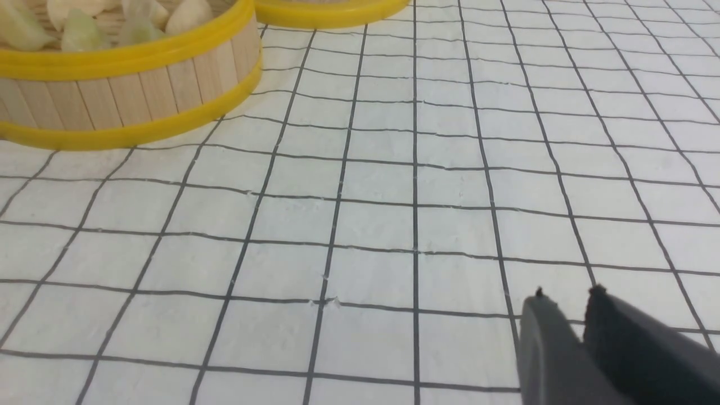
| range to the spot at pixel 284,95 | 40.7 centimeters |
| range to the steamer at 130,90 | 33.5 centimeters |
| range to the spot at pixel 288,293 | 26.4 centimeters |
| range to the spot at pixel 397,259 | 28.3 centimeters |
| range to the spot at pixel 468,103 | 40.7 centimeters |
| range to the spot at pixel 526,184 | 33.2 centimeters |
